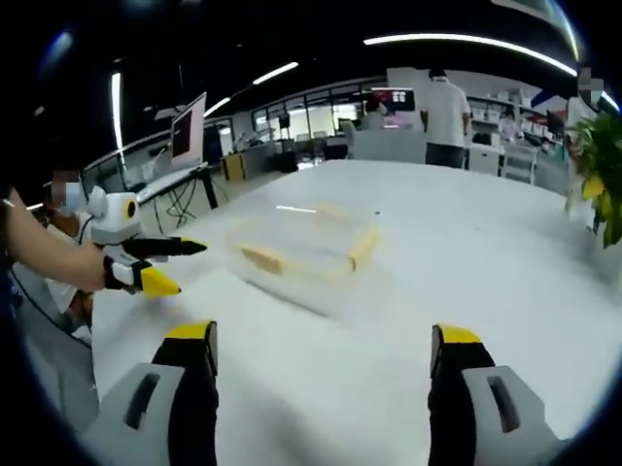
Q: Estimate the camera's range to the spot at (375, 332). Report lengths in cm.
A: About 18.3 centimetres.
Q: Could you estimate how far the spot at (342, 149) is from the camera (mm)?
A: The depth is 4308 millimetres.
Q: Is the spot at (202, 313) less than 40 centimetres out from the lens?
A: yes
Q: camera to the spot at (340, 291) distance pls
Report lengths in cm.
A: That's 24.1 centimetres.
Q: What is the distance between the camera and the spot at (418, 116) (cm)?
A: Roughly 241.5 centimetres.
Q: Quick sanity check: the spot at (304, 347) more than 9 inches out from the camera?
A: no
